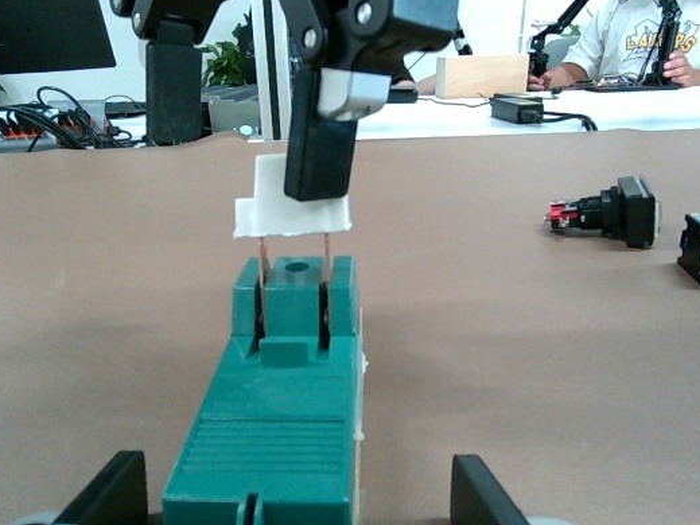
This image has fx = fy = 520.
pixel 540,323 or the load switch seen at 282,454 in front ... The load switch seen at 282,454
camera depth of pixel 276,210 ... 0.178 metres
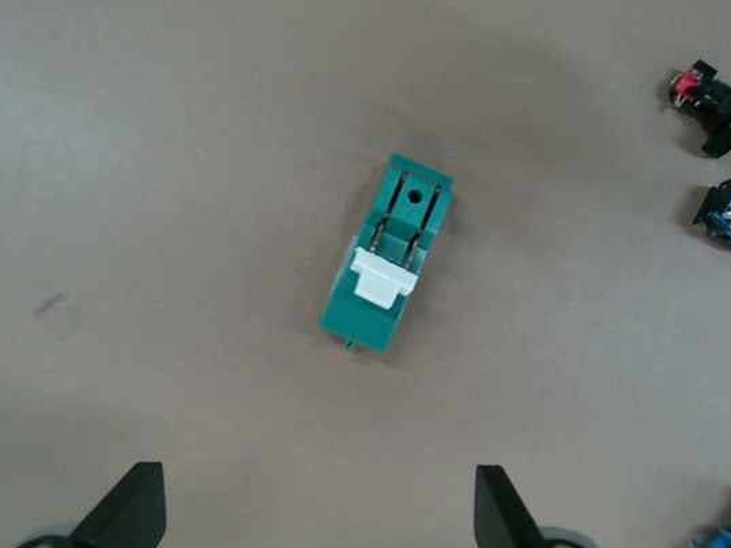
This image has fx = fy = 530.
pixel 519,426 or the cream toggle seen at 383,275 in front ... The cream toggle seen at 383,275
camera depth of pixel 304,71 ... 0.360 metres
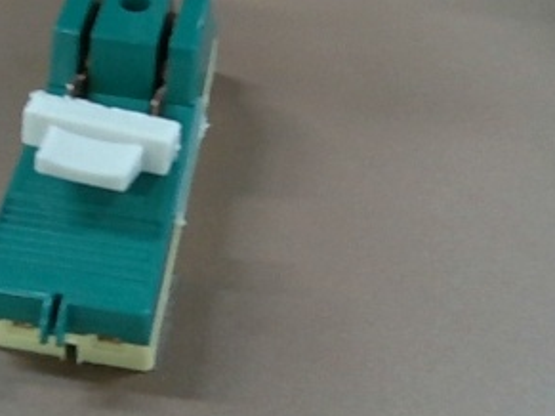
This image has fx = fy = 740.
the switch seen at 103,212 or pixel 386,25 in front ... The switch seen at 103,212
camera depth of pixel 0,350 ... 0.186 metres
